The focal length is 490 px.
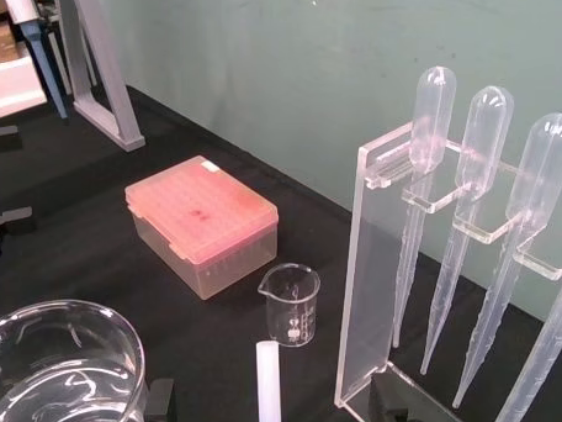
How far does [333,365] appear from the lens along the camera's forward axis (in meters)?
0.338

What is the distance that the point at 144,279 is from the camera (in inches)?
16.00

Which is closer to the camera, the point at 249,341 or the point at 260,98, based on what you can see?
the point at 249,341

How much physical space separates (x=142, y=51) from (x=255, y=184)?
934 mm

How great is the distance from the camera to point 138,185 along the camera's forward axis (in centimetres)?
42.5

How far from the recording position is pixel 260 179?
0.525 m

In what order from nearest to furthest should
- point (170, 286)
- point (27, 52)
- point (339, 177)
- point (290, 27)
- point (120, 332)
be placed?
point (120, 332) < point (170, 286) < point (290, 27) < point (339, 177) < point (27, 52)

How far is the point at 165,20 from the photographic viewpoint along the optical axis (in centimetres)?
112.3

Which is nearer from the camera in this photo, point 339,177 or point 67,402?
point 67,402

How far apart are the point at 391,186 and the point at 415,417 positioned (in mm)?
166

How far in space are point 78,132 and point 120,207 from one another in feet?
0.643

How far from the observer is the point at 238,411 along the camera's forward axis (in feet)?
1.018

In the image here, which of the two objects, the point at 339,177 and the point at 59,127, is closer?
the point at 59,127

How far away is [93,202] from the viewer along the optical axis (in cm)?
49.6

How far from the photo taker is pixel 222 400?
0.316m

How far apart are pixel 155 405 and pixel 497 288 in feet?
0.435

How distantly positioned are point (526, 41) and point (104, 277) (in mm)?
504

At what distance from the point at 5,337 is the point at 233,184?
0.235 m

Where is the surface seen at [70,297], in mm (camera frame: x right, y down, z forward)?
(-176, 73, 391)

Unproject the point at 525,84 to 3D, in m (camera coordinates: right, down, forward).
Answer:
(0.275, -0.143, 0.572)

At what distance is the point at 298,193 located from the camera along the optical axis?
0.504 meters

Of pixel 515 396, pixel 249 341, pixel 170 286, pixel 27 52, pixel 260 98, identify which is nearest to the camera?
pixel 515 396

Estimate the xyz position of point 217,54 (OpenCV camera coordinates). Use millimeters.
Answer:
(-135, -329, 1025)
